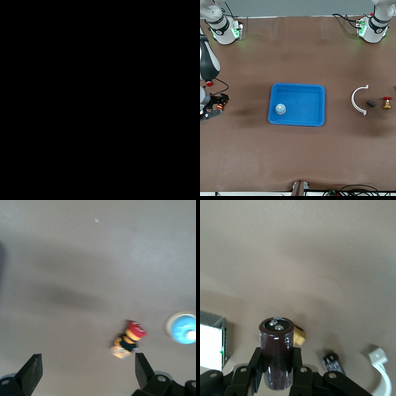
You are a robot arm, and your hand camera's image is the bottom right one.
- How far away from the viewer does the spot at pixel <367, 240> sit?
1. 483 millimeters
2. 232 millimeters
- 2
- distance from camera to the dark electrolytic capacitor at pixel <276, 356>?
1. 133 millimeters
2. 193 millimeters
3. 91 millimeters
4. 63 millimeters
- 1
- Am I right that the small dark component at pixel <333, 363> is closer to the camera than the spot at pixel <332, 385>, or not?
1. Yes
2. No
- 2
